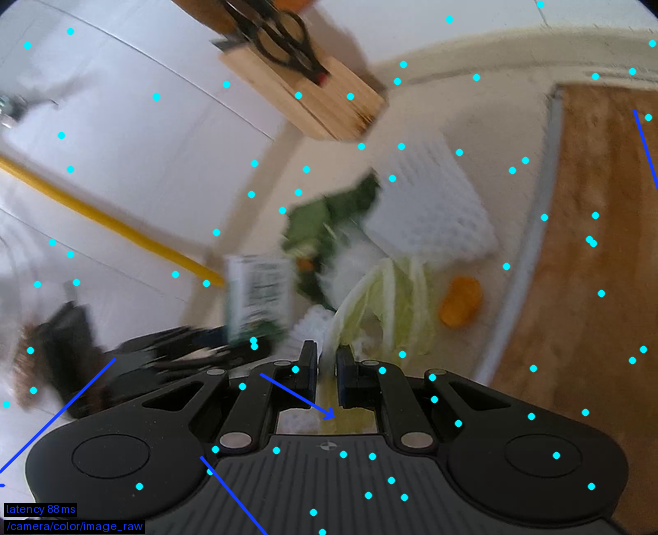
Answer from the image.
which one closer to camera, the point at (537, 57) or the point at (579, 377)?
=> the point at (579, 377)
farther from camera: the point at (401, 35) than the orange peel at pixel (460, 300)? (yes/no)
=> yes
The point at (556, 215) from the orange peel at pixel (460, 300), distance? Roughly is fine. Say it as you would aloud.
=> nine centimetres
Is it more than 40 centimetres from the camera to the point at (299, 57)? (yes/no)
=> no
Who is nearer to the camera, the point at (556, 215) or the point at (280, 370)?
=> the point at (280, 370)
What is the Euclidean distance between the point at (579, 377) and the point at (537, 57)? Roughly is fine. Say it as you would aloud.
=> thirty-one centimetres
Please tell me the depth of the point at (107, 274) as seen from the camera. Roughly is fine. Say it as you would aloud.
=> forty-one centimetres
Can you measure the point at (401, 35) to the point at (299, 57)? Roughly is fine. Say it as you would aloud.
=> fourteen centimetres
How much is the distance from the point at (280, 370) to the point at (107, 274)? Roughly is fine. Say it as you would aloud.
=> forty-seven centimetres
